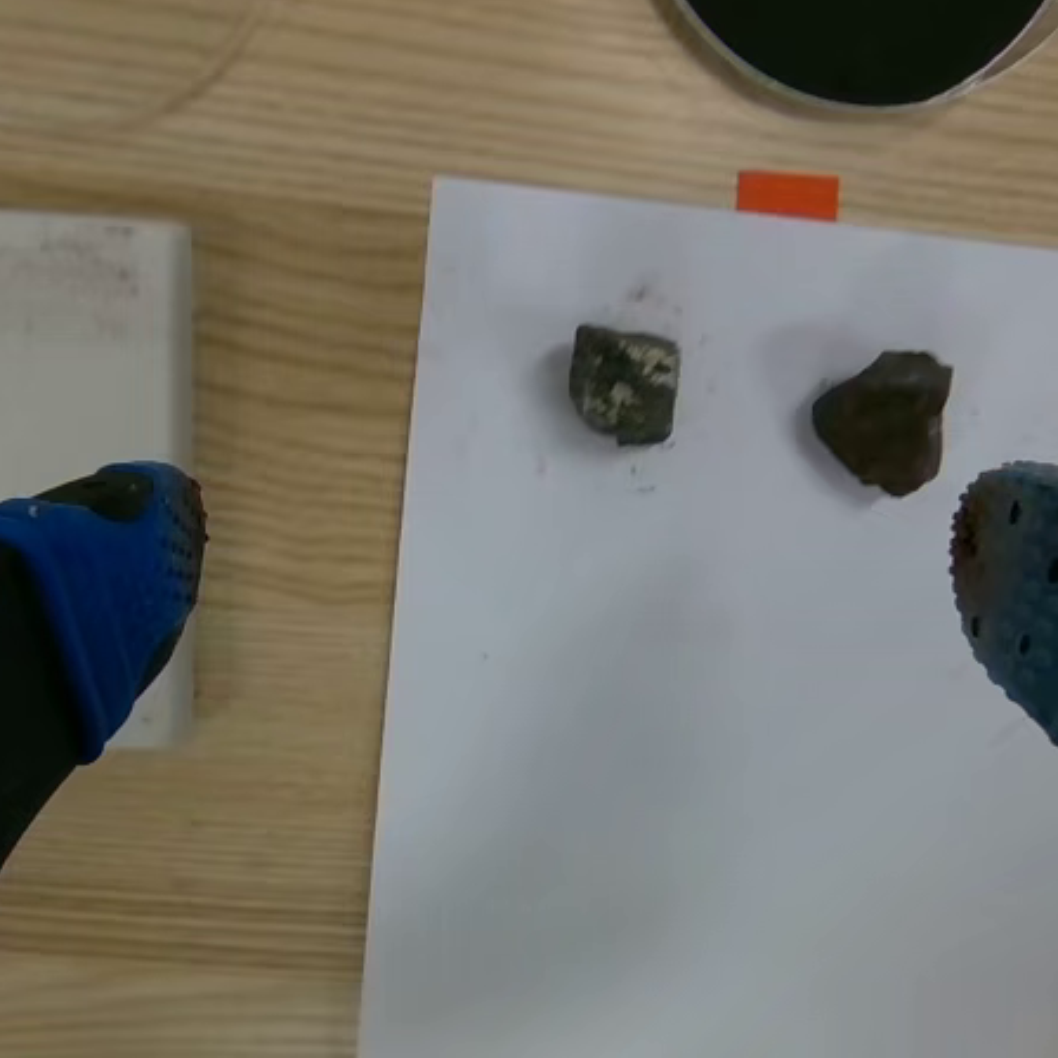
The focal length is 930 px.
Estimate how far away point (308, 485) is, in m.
0.186
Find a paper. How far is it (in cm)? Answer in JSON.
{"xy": [730, 823], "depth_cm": 20.4}
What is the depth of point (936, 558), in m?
0.194
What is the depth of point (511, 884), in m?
0.205
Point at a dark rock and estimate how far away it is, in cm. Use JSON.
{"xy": [884, 419], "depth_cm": 17.1}
